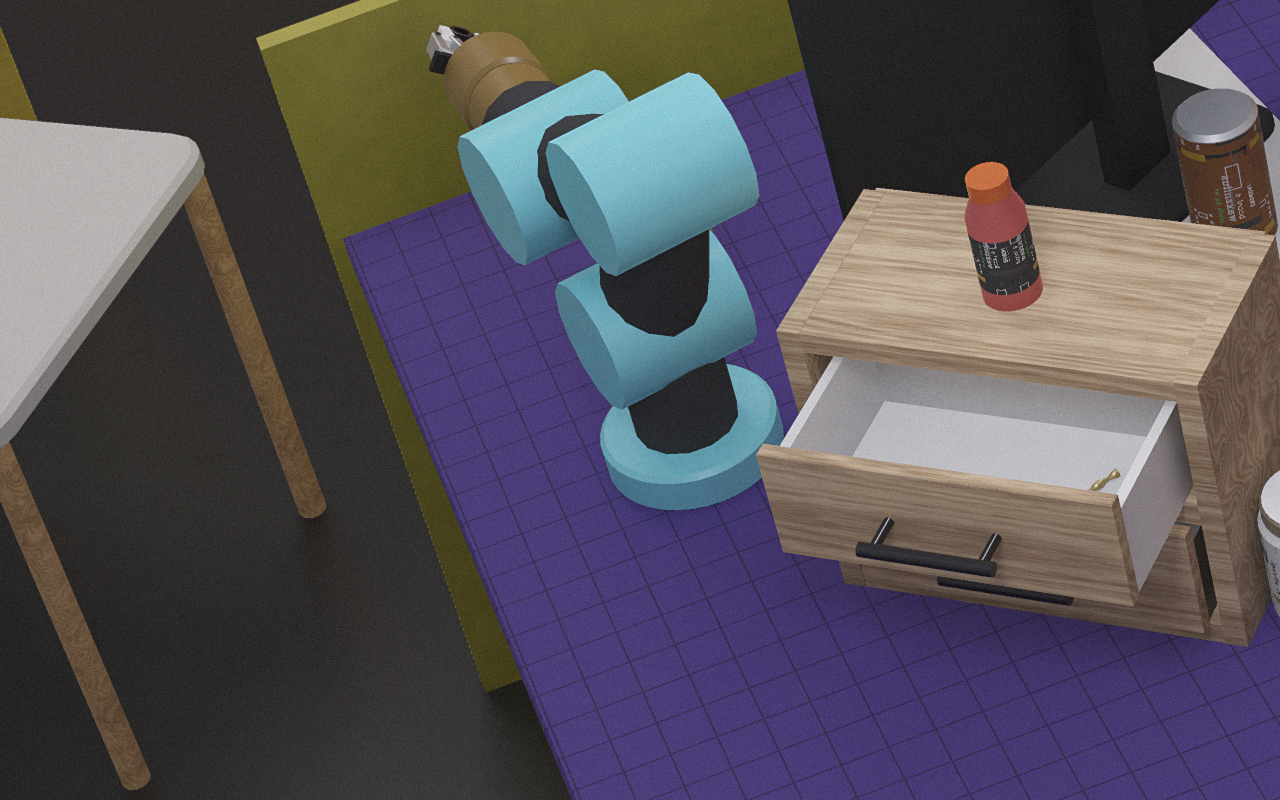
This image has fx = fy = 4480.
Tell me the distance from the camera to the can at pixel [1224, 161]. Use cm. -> 342 cm
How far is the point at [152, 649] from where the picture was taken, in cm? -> 439 cm
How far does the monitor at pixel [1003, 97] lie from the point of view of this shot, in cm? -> 345 cm
